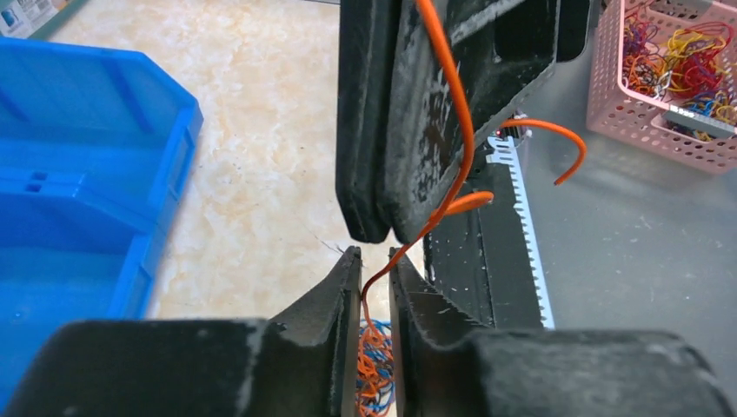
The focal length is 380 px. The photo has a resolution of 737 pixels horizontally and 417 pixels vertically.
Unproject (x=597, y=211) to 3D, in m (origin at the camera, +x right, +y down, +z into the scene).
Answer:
(0.281, 0.004, 0.469)

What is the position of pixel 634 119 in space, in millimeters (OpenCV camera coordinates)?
(341, -117, 487)

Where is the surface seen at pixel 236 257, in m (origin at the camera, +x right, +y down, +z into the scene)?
(-0.142, 0.050, 0.386)

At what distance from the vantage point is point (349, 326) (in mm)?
90

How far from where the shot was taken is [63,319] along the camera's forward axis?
1.099ft

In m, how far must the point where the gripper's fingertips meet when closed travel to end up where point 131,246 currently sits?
0.272

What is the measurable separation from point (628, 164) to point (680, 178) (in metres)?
0.073

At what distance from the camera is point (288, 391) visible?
4.5cm

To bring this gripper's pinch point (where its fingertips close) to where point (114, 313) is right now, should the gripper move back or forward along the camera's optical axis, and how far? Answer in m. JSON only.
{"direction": "forward", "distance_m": 0.145}

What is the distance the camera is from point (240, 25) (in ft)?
1.829

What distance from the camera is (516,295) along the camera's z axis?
1.312ft

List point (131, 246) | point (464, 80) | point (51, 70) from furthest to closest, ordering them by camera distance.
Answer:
point (51, 70) > point (131, 246) > point (464, 80)

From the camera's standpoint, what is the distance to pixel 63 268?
35.5 cm

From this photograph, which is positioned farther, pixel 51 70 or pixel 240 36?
pixel 240 36

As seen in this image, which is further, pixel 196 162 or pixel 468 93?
pixel 196 162

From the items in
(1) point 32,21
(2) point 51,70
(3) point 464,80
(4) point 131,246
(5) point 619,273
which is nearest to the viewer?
(3) point 464,80

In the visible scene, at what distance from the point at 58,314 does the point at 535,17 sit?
43.2cm

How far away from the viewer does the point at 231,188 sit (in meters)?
0.424

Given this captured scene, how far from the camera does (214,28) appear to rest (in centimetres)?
54.8

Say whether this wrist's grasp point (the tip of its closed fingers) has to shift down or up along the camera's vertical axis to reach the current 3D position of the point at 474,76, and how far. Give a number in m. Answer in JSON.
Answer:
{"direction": "up", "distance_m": 0.051}

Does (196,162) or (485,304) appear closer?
(485,304)

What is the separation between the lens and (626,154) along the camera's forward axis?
1.720 ft

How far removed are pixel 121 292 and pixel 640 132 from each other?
0.625 metres

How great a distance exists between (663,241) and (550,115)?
0.221 meters

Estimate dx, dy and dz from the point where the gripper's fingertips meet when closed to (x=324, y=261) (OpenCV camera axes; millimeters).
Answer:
(-53, 36, 247)

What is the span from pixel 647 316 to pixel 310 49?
548 mm

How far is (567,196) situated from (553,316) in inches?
6.39
